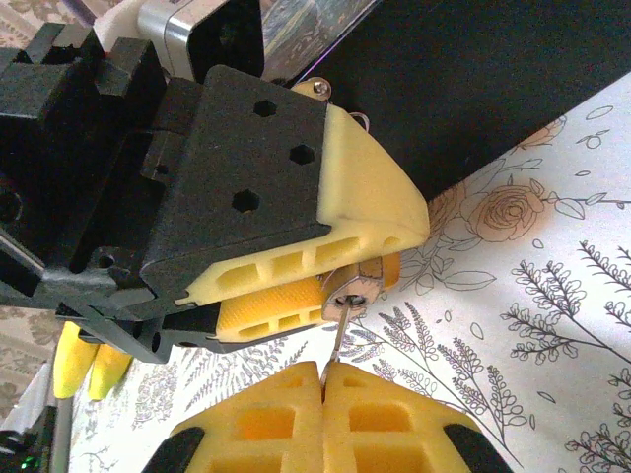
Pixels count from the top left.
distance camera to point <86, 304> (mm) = 82
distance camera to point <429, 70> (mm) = 128
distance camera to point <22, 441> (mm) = 407
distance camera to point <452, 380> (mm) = 131
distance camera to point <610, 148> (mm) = 132
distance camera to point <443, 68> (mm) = 128
